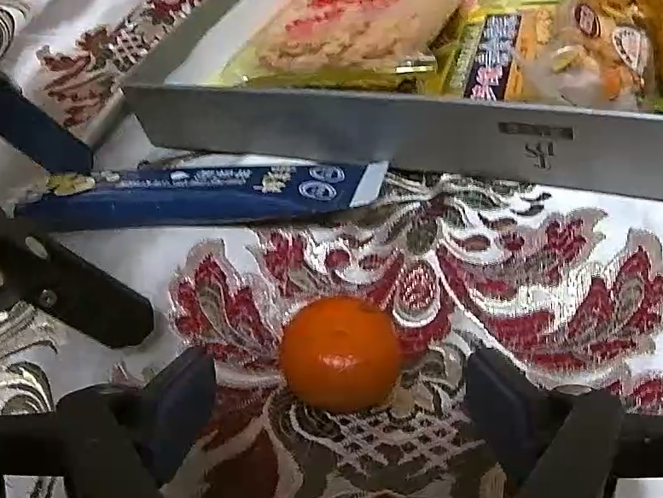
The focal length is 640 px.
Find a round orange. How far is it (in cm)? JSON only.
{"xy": [340, 352], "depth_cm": 17.2}
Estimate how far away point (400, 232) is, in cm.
20.9
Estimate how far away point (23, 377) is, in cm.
19.1
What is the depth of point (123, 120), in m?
0.30
